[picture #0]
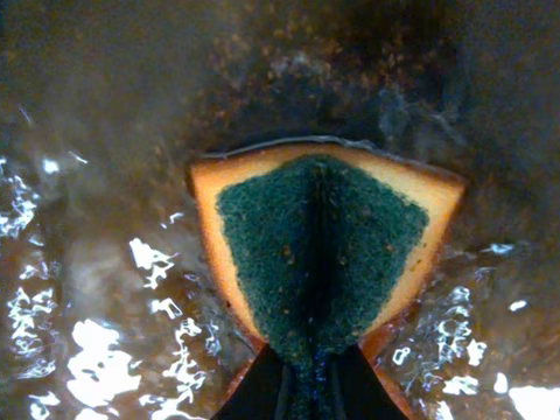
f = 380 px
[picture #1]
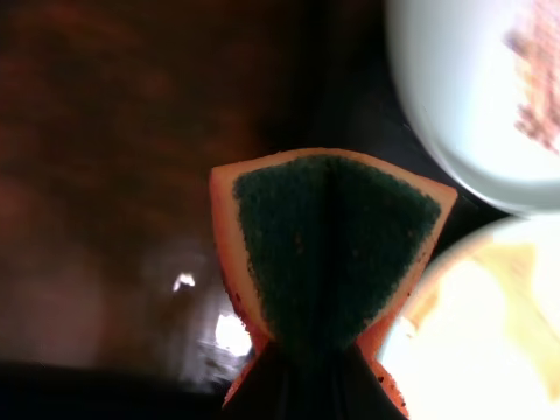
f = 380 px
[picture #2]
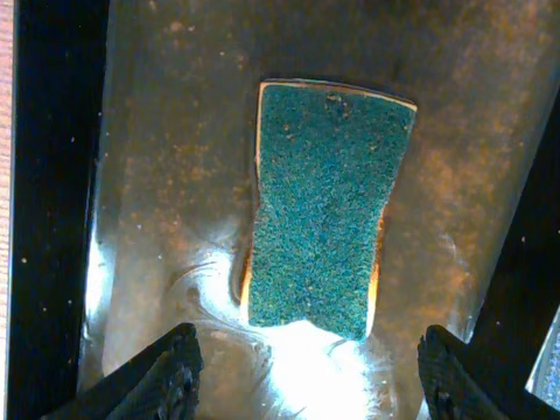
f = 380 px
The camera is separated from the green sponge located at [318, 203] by 13.0 cm.
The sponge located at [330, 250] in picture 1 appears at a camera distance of 8.1 cm.
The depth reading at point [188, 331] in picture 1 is 20.3 cm.
